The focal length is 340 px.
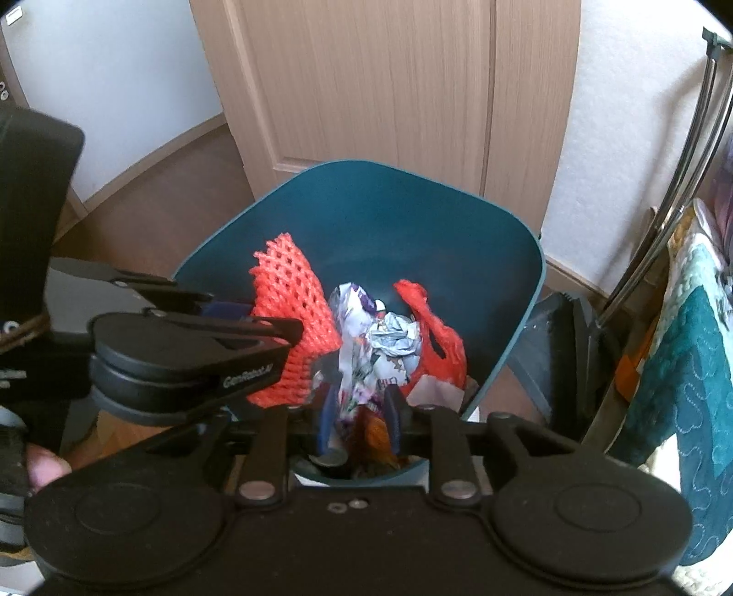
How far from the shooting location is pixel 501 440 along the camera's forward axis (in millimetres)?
73

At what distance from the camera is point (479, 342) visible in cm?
31.7

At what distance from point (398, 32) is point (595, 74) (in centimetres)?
33.1

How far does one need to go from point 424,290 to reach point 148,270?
1.024 metres

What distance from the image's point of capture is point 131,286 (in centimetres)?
14.3

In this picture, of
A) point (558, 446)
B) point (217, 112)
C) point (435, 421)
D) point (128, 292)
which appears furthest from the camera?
point (217, 112)

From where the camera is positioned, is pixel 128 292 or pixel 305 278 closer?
pixel 128 292

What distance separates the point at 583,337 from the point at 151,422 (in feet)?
2.186

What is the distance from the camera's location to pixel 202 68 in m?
1.390

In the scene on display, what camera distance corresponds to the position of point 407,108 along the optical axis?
52.7 cm

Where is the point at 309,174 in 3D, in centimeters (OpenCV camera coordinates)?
(-4.5, -12.4, 29.3)

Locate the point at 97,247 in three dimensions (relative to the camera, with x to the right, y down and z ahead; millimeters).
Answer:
(-1145, -272, 1154)

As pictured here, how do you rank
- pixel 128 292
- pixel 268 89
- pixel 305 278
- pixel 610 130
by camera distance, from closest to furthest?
1. pixel 128 292
2. pixel 305 278
3. pixel 610 130
4. pixel 268 89

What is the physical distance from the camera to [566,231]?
2.042 feet

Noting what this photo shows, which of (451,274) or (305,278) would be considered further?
(451,274)

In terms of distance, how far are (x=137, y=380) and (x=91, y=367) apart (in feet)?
0.060

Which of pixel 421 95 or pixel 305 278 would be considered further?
pixel 421 95

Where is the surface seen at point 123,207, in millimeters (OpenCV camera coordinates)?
(-1151, -496, 1318)

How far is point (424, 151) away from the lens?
58.1cm

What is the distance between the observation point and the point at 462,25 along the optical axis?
0.353 meters

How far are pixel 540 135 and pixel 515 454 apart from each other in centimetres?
53.5

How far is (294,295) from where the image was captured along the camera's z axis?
214 mm

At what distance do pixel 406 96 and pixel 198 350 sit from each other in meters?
0.571
